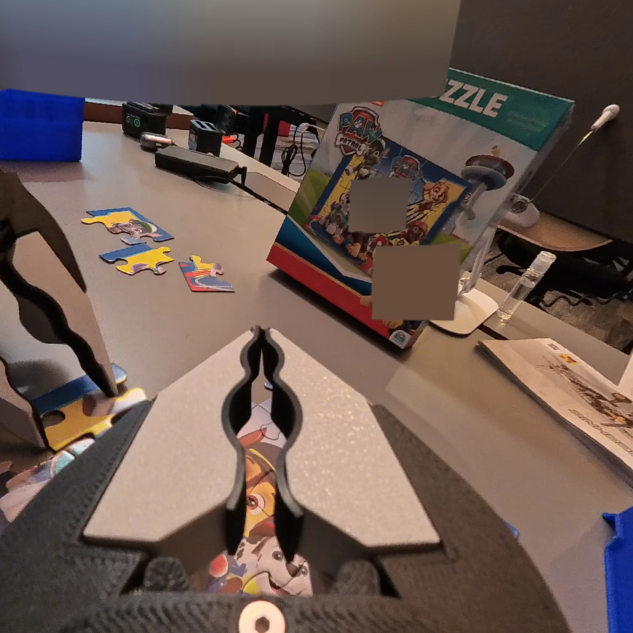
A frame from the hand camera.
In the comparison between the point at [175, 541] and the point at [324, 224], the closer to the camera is the point at [175, 541].
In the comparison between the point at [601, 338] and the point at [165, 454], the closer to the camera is the point at [165, 454].
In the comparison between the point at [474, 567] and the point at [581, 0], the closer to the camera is the point at [474, 567].
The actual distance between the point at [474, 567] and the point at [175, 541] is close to 49 mm.
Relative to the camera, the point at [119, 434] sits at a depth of 77 mm.
